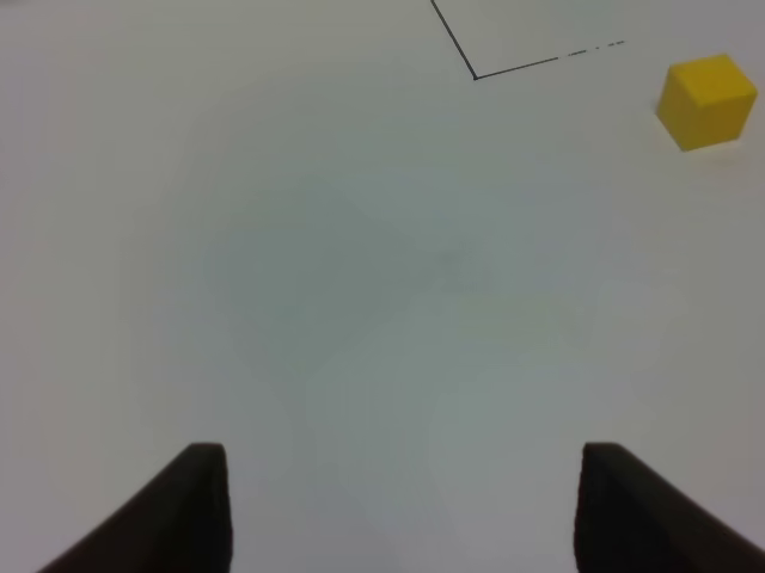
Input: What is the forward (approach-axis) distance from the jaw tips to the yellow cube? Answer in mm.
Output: 365 millimeters
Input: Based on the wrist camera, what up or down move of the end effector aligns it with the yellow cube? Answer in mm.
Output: up 7 millimeters
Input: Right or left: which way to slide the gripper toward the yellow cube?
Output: right
